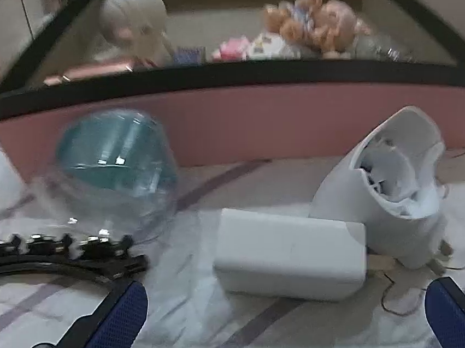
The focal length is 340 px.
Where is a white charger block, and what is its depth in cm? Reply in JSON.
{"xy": [264, 253], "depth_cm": 10.1}
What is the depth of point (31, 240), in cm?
11.8
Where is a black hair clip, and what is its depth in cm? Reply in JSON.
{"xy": [104, 261], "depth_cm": 12.0}
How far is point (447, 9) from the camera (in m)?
1.282
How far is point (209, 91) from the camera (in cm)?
13.4
